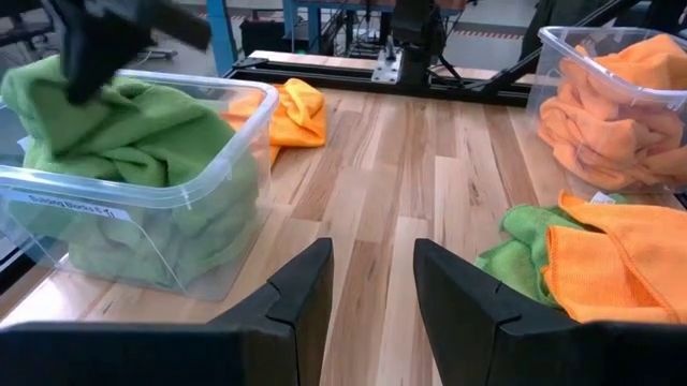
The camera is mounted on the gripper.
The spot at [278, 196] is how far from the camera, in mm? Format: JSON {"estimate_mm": 449}
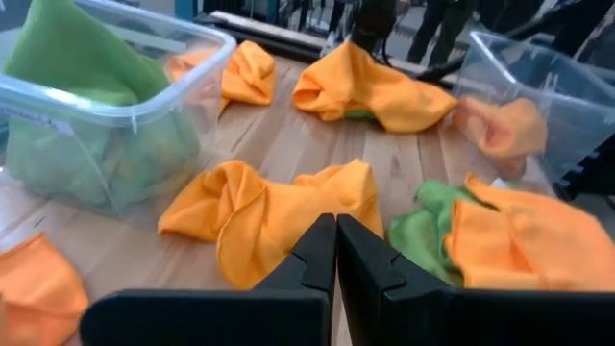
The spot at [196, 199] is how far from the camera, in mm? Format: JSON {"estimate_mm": 329}
